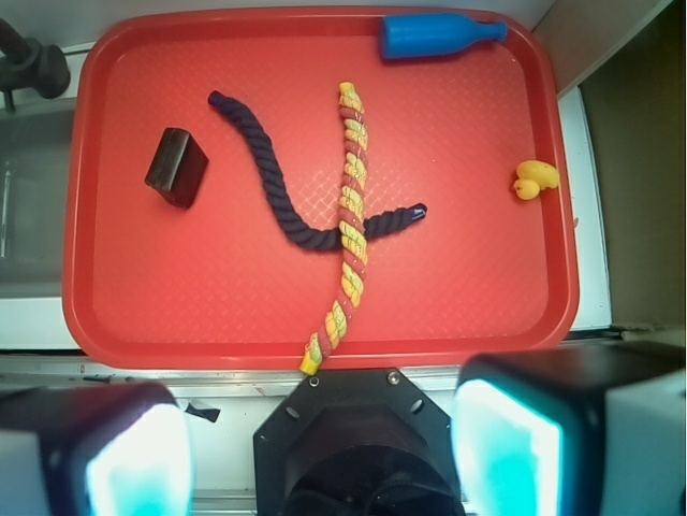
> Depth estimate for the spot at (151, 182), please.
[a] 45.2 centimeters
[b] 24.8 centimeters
[b]
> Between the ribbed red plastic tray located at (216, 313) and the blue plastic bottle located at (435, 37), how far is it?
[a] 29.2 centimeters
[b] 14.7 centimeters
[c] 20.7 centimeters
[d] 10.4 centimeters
[a]
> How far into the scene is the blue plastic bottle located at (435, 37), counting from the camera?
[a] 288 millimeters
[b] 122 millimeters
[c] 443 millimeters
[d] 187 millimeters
[a]
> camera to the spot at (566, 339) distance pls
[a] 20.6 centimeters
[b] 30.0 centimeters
[b]
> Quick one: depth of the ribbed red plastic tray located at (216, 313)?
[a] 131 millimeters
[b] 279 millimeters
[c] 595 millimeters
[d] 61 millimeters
[b]
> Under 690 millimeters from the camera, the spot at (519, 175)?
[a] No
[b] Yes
[b]
